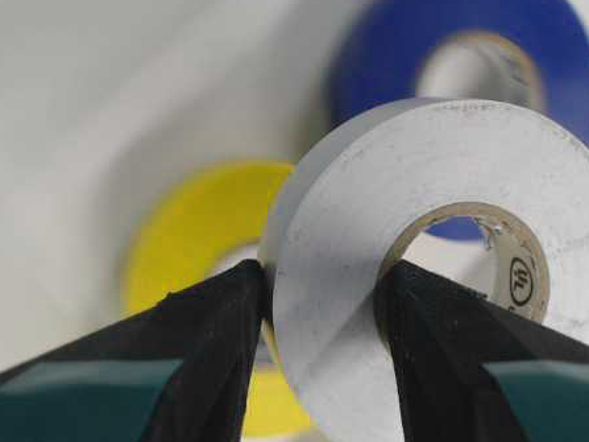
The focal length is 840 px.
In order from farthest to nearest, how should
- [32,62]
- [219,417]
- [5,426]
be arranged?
[32,62], [219,417], [5,426]

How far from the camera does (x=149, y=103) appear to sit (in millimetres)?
225

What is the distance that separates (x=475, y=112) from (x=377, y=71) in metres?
0.086

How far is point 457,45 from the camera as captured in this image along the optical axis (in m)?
0.225

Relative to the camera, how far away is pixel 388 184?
140 mm

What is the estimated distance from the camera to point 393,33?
8.67 inches

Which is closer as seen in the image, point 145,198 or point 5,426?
point 5,426

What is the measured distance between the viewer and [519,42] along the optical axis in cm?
22.8

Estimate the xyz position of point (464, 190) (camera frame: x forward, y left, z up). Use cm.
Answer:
(14.1, -2.9, 0.5)

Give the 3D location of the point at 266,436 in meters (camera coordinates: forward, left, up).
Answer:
(0.228, 0.008, -0.059)

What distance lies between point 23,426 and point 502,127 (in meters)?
0.092

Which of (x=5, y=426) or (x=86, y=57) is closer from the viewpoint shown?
(x=5, y=426)

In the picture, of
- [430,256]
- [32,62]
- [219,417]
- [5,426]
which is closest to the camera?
[5,426]

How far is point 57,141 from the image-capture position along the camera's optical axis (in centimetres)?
22.1

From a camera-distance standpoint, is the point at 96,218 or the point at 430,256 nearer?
the point at 96,218

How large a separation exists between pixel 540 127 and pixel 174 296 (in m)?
0.066

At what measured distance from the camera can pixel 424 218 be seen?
14.2 centimetres

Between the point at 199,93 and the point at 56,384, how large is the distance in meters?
0.149

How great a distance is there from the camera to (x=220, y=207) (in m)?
0.215

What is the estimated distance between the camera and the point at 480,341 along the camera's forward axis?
101 mm

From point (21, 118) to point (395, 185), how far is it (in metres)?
0.119

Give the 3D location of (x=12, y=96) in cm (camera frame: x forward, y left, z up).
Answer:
(21.6, 7.2, 3.2)
